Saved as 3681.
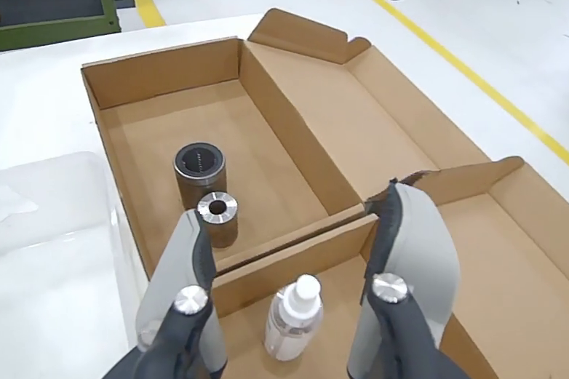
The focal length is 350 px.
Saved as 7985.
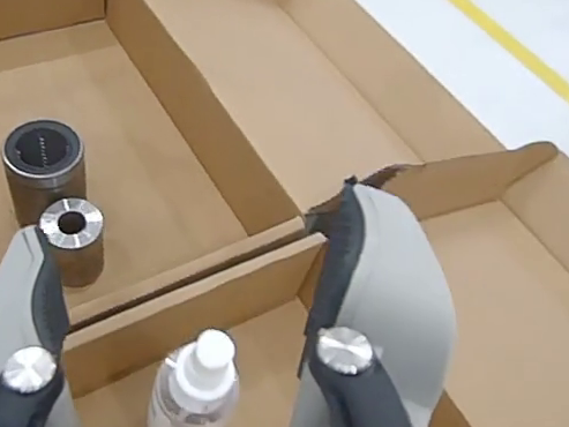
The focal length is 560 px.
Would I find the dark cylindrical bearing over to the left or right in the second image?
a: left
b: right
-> a
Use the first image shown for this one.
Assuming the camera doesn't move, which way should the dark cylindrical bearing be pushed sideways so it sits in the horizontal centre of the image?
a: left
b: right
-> b
